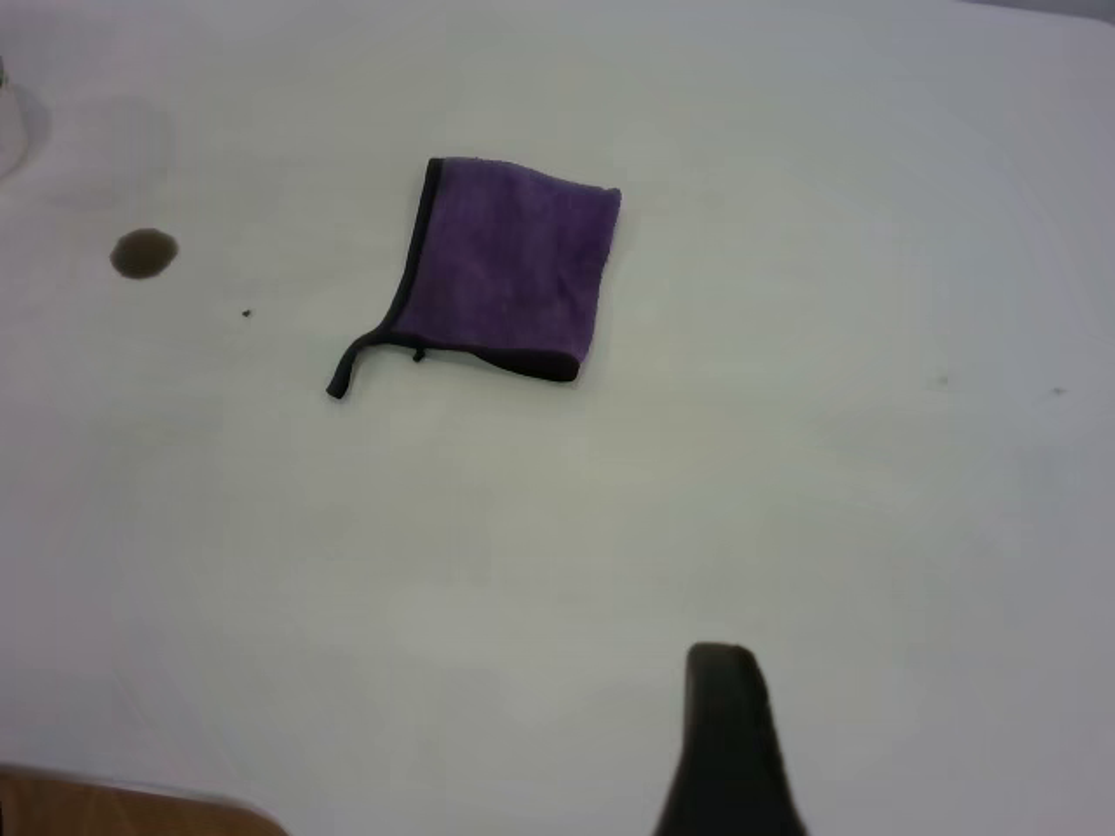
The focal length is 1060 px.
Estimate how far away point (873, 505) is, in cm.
52.0
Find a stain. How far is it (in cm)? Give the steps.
Location: (143, 255)
Edge pixels: (120, 275), (163, 232)
Size in the image = √((163 − 120)² + (275 − 232)²) = 61 px
True size ≈ 3.4 cm
Depth = focal length × true size ÷ size in the image = 1060 × 3.4 ÷ 61 = 59.1 cm
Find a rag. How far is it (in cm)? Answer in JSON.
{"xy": [506, 270], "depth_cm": 57.2}
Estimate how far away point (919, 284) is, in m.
0.59
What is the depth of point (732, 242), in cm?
60.4
